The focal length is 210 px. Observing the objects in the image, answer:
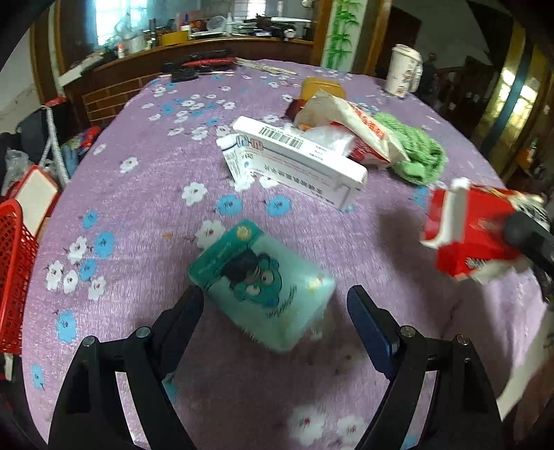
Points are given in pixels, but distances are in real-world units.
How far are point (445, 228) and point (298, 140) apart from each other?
0.118 m

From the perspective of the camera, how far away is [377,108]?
37.6cm

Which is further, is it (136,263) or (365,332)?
(136,263)

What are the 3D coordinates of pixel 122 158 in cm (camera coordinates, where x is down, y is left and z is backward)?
(-8.8, 18.7, -20.0)

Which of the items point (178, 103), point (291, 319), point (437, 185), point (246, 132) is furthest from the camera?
point (178, 103)

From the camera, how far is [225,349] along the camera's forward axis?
0.363ft

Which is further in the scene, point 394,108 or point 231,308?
point 394,108

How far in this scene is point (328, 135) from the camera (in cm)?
16.5

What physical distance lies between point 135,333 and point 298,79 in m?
0.550

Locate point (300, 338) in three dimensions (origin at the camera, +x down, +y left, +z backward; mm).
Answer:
(66, -15, -119)

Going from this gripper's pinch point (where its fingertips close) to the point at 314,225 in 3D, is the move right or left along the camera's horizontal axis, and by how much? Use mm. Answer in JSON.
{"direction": "right", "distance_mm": 31}

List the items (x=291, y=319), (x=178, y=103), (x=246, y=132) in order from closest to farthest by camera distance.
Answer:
(x=291, y=319)
(x=246, y=132)
(x=178, y=103)

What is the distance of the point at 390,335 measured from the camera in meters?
0.068

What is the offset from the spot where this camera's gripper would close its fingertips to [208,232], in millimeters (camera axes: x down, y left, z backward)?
(-33, 51, -25)

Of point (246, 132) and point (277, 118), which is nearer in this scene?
point (246, 132)

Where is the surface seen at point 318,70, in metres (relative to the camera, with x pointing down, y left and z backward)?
(-0.519, -0.139, -0.537)

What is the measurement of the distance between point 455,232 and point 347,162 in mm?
88

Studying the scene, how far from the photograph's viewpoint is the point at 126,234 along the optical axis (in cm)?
14.5

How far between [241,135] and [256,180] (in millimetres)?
45

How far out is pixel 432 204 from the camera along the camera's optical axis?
0.356ft

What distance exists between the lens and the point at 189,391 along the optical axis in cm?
9.1

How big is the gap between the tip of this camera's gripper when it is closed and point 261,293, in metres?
0.018

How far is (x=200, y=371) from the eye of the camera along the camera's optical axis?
100mm

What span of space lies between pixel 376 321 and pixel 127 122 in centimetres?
39.6

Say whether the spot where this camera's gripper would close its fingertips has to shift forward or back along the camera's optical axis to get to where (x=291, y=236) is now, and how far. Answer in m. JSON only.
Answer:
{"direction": "forward", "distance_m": 0.031}

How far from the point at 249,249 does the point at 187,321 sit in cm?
5.8

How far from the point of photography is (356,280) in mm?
145
